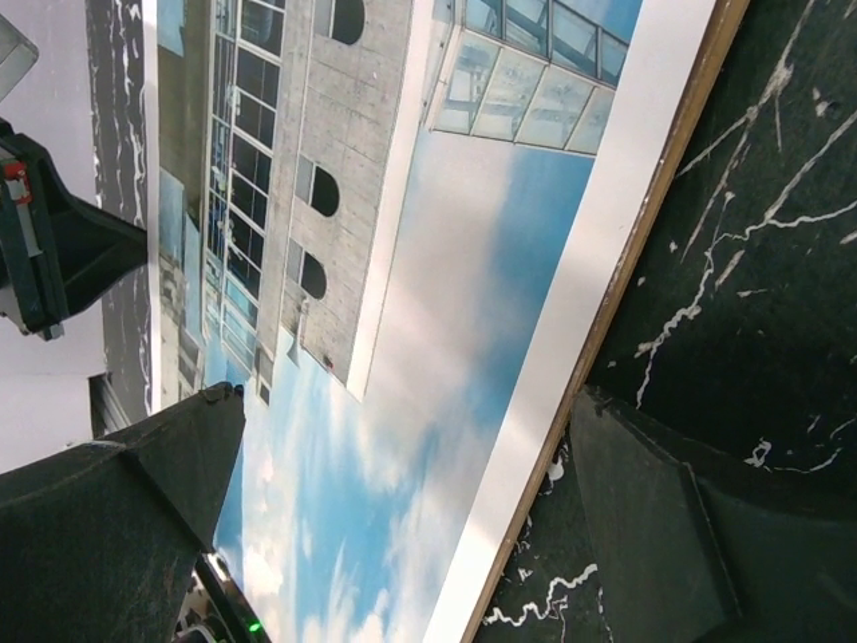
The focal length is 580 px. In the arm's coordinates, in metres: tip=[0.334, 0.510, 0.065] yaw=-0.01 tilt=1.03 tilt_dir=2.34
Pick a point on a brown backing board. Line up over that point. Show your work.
Brown backing board: at (705, 60)
Where the gripper would land: (496, 369)
Gap right in the image: about 0.054 m
Gap up in the image: about 0.077 m
Image right, in the arm's axes = (cos(yaw), sin(yaw)) = (cos(-0.01), sin(-0.01)) = (1.000, -0.010)
Image up, in the arm's axes = (-sin(yaw), cos(yaw)) = (0.010, 1.000)
Move = gap right * image right + gap up * image up = 0.054 * (1.000, -0.010) + 0.077 * (0.010, 1.000) = (0.055, 0.076) m
Goal = tip + move = (0.334, 0.510) + (0.055, 0.076) = (0.389, 0.586) m
Distance to move = sqrt(0.055^2 + 0.076^2) = 0.094 m
Lined up already (within 0.02 m)? 0.094 >= 0.02, so no
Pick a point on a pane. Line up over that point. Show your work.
Pane: at (520, 70)
Where the gripper would land: (496, 369)
Gap right in the image: about 0.008 m
Gap up in the image: about 0.081 m
Image right, in the arm's axes = (cos(yaw), sin(yaw)) = (cos(-0.01), sin(-0.01)) = (1.000, -0.010)
Image up, in the arm's axes = (-sin(yaw), cos(yaw)) = (0.010, 1.000)
Move = gap right * image right + gap up * image up = 0.008 * (1.000, -0.010) + 0.081 * (0.010, 1.000) = (0.009, 0.081) m
Goal = tip + move = (0.334, 0.510) + (0.009, 0.081) = (0.343, 0.591) m
Distance to move = sqrt(0.009^2 + 0.081^2) = 0.081 m
Lined up already (within 0.02 m)? 0.081 >= 0.02, so no
